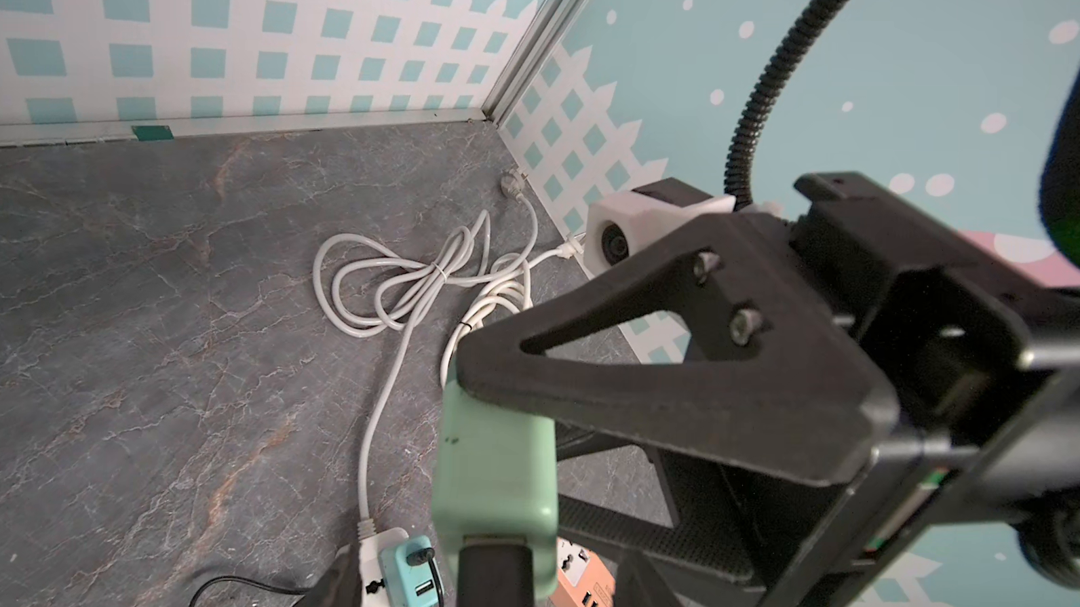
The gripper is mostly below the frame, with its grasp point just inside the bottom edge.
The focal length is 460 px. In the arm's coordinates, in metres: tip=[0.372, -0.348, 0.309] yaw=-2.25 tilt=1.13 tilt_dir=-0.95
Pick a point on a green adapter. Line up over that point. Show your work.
Green adapter: at (496, 452)
Going straight down, the gripper lands at: (486, 586)
Gap right in the picture ≈ -0.004 m
Gap up in the picture ≈ 0.022 m
Picture right, in the arm's axes = (cos(yaw), sin(yaw)) = (cos(-2.25), sin(-2.25)) = (-0.628, -0.778)
Picture up, in the arm's axes = (-sin(yaw), cos(yaw)) = (0.778, -0.628)
Move = gap right × picture right + gap up × picture up = -0.004 × (-0.628, -0.778) + 0.022 × (0.778, -0.628) = (0.020, -0.011) m
Target = tip + move = (0.372, -0.348) + (0.020, -0.011) = (0.392, -0.359) m
Distance to move = √(0.020² + (-0.011)²) = 0.023 m
Lined up already (within 0.02 m)? 0.023 ≥ 0.02, so no
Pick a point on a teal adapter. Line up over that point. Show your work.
Teal adapter: at (406, 559)
Going straight down, the gripper lands at: (486, 586)
Gap right in the picture ≈ 0.064 m, after correcting for the viewing angle (in raw pixels, the point is left of the landing spot)
Gap up in the picture ≈ 0.039 m
Picture right, in the arm's axes = (cos(yaw), sin(yaw)) = (cos(-2.25), sin(-2.25)) = (-0.628, -0.778)
Picture up, in the arm's axes = (-sin(yaw), cos(yaw)) = (0.778, -0.628)
Move = gap right × picture right + gap up × picture up = 0.064 × (-0.628, -0.778) + 0.039 × (0.778, -0.628) = (-0.010, -0.074) m
Target = tip + move = (0.372, -0.348) + (-0.010, -0.074) = (0.362, -0.422) m
Distance to move = √((-0.010)² + (-0.074)²) = 0.075 m
Lined up already (within 0.02 m)? 0.075 ≥ 0.02, so no
